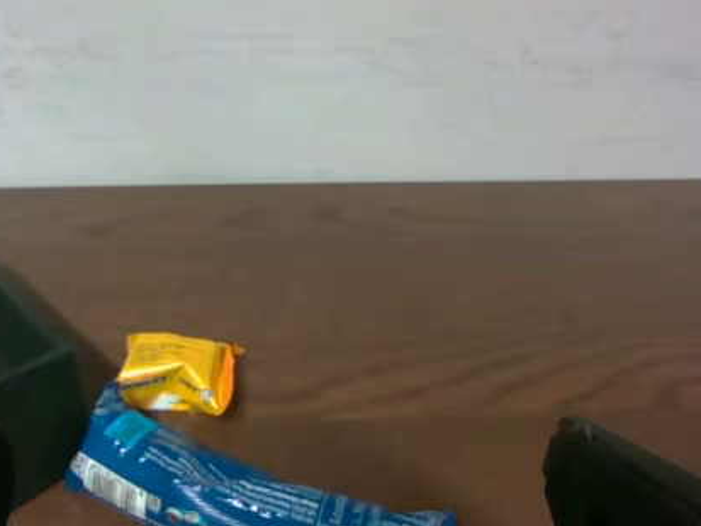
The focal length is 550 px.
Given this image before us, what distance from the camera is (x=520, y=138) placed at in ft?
2.079

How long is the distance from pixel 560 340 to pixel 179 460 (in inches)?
10.88

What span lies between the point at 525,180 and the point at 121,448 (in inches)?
21.27

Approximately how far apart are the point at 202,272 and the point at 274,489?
241mm

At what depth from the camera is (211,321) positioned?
38.6 centimetres

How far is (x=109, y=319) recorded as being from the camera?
37.7 cm

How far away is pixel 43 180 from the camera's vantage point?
0.564m

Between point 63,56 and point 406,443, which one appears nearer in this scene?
point 406,443

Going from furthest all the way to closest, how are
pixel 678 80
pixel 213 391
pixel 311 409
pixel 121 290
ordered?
pixel 678 80, pixel 121 290, pixel 311 409, pixel 213 391

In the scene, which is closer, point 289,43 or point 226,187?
point 289,43

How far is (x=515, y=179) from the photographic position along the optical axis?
0.656m

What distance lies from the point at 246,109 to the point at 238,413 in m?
0.356

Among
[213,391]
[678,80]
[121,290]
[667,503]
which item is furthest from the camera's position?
[678,80]

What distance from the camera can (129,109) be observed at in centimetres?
54.4

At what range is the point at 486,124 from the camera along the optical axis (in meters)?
0.619

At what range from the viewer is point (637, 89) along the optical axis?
24.71 inches

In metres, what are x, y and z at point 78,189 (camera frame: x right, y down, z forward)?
(-0.291, -0.079, 0.557)

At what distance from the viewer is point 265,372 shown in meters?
0.347

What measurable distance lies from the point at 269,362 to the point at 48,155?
38.1 cm

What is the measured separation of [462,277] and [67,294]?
1.028 feet

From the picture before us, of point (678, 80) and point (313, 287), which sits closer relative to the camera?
point (313, 287)

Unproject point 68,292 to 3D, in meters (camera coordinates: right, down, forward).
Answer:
(-0.217, 0.023, 0.399)

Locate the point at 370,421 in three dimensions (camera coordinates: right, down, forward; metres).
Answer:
(0.011, 0.091, 0.321)
